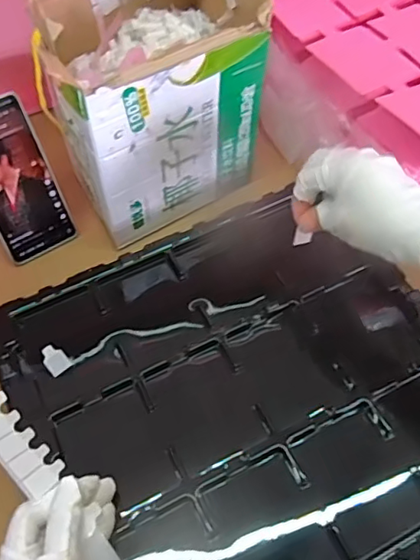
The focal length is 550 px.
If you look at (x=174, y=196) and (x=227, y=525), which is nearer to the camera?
(x=227, y=525)

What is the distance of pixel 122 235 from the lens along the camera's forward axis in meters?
0.581

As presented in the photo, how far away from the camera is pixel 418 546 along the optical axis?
41.7 centimetres

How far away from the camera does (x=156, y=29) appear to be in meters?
0.538

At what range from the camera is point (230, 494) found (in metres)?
0.440

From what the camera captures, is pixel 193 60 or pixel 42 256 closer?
pixel 193 60

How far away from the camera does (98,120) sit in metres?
0.447

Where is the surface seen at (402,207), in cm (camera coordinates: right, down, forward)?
(13.4, -5.1, 39.5)

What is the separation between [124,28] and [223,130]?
0.144 meters

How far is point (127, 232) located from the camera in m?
0.582

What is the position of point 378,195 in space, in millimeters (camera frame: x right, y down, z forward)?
(119, -60, 400)

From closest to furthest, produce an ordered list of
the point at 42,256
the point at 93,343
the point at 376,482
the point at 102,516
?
the point at 102,516, the point at 376,482, the point at 93,343, the point at 42,256

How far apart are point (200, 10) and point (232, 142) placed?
0.468 ft

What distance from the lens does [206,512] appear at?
0.430 m

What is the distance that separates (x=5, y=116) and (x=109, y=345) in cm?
24.5

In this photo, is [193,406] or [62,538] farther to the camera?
[193,406]

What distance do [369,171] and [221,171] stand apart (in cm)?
22.3

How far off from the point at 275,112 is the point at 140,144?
0.212 metres

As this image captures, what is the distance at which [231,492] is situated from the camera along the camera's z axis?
0.440 metres

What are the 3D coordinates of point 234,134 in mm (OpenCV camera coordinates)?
(25, -150, 568)

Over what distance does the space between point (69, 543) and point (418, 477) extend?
0.268 m

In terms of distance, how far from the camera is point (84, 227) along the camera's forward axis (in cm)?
60.1

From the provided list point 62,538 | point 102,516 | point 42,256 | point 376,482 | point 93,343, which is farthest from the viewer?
point 42,256
